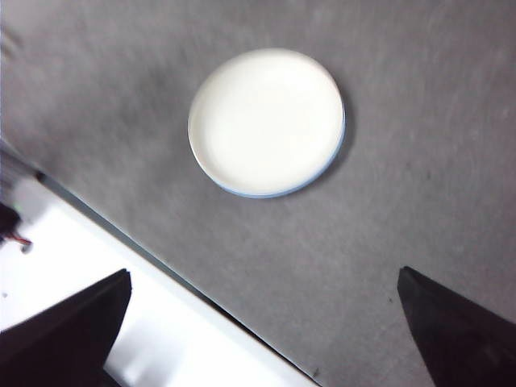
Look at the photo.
Camera-to-white plate seen at 266,120 range? No need to be exact.
Its depth is about 0.49 m.
Give the depth of the desk seen at 418,201 relative to the camera. No need to be exact.
About 0.41 m from the camera.
Can I get the width of the white plate seen at 266,120? No need to be exact.
That'd be about 0.21 m.
What is the direct line distance between the white plate seen at 266,120 and the desk seen at 418,201? No need to be exact.
My estimate is 0.22 m.
